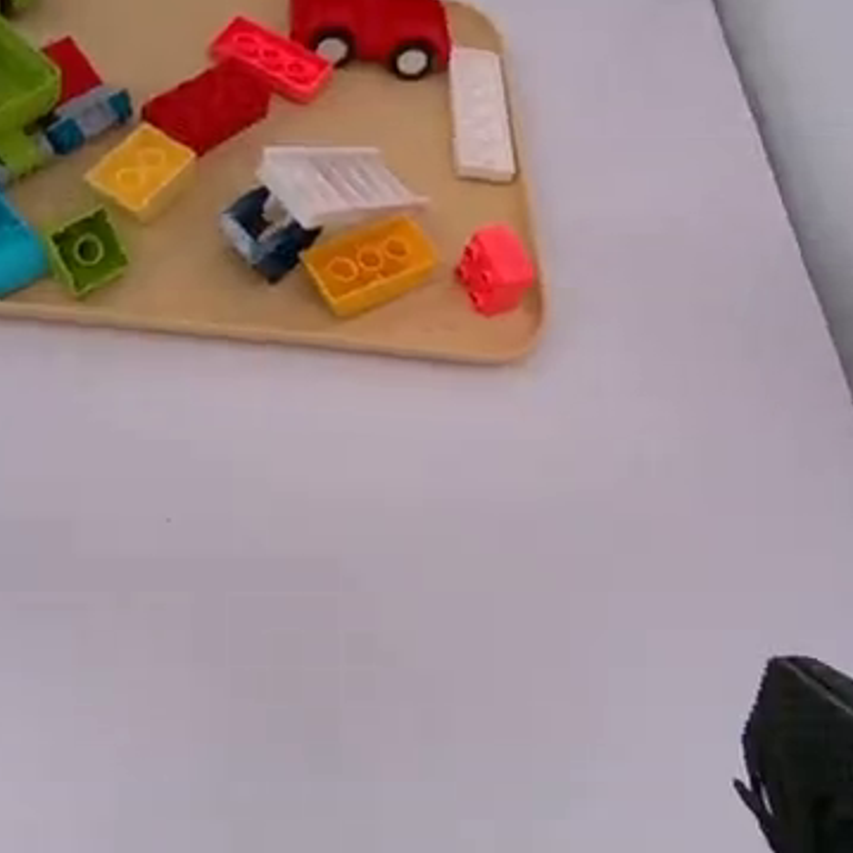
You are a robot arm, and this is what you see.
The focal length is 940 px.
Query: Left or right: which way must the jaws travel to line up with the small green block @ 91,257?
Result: left
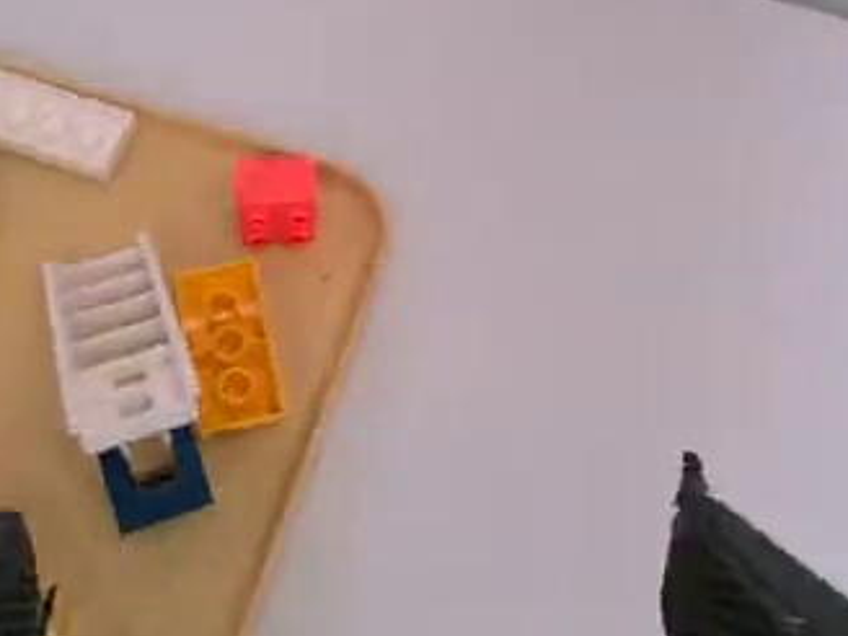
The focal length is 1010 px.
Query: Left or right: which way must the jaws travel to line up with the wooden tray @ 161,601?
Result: left
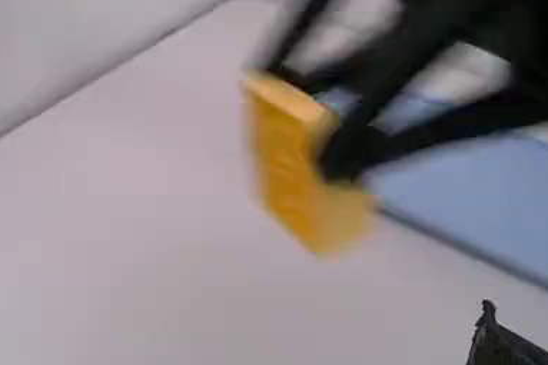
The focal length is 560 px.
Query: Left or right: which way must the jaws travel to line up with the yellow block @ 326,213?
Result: right
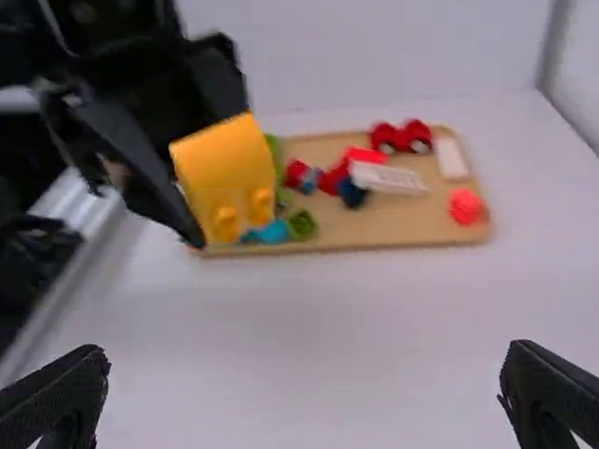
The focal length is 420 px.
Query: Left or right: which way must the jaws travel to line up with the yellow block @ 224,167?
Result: left
